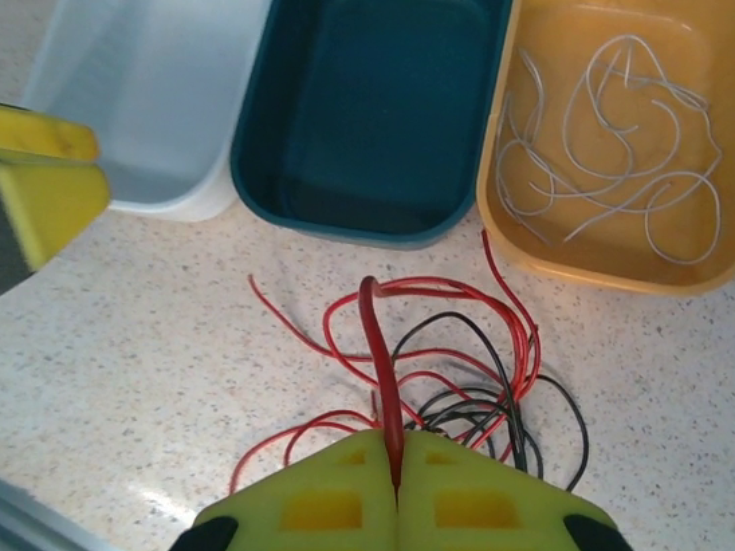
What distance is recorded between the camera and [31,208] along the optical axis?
0.527 feet

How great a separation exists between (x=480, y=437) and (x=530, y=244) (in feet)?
0.441

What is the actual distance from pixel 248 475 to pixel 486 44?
1.182ft

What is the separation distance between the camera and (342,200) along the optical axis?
0.393 m

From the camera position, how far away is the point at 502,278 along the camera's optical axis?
0.366 metres

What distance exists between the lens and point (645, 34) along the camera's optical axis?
1.257ft

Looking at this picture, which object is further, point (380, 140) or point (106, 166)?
point (106, 166)

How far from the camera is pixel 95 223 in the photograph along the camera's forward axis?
42.3 cm

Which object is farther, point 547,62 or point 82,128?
point 547,62

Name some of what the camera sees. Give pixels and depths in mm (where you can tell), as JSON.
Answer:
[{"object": "bench", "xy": [711, 393], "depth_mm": 331}, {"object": "red cable", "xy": [376, 327]}, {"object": "orange tray", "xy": [711, 20], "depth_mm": 359}, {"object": "teal tray", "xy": [376, 113], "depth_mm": 404}, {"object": "whitish cable", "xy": [617, 166]}]

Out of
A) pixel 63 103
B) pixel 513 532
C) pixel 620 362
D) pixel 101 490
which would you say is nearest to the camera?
pixel 513 532

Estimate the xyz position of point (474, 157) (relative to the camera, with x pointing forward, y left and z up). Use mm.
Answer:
(372, -77, 85)

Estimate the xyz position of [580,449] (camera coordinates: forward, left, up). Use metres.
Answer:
(0.336, -0.138, -0.113)

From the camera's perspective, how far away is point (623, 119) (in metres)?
0.372

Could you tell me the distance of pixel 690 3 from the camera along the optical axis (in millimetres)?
363

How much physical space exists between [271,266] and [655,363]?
276mm

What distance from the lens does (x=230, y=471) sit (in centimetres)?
36.5

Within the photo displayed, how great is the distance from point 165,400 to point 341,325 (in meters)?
0.137
